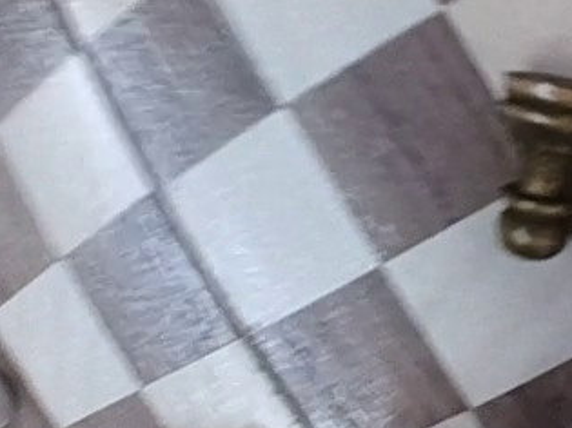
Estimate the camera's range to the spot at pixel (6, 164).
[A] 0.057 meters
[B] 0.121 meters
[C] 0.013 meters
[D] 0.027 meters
B
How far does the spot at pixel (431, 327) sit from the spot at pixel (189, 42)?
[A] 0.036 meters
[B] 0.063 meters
B
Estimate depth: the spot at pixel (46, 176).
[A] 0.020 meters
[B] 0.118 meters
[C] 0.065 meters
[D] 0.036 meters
B
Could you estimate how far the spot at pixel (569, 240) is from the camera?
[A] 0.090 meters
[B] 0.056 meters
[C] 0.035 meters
A
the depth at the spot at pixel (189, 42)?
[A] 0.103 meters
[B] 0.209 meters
A
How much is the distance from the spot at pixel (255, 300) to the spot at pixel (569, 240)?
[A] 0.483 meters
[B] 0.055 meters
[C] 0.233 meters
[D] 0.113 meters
B
